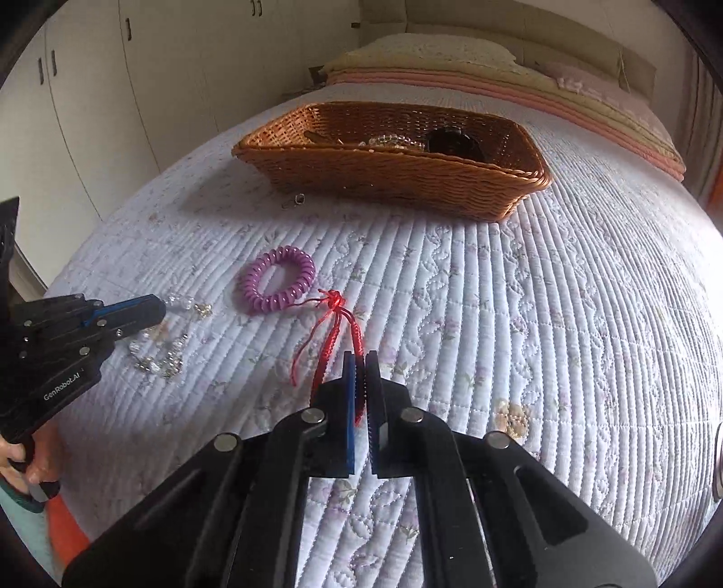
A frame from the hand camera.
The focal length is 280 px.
How far do you reckon the surface at (x=448, y=232) is from the brown wicker basket at pixel (x=397, y=177)? Answer in cm.

Estimated: 6.1cm.

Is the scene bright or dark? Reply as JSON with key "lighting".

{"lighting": "bright"}

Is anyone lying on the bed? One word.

No

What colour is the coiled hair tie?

Purple

What's the depth to the surface at (x=285, y=268)? Answer in cm.

Somewhere near 19.6cm.

depth from camera for the brown wicker basket at pixel (x=397, y=177)
Answer in cm.

Estimated at 20.4cm.

Say the depth of the surface at (x=352, y=162). Answer in cm.

19.4cm from the camera.

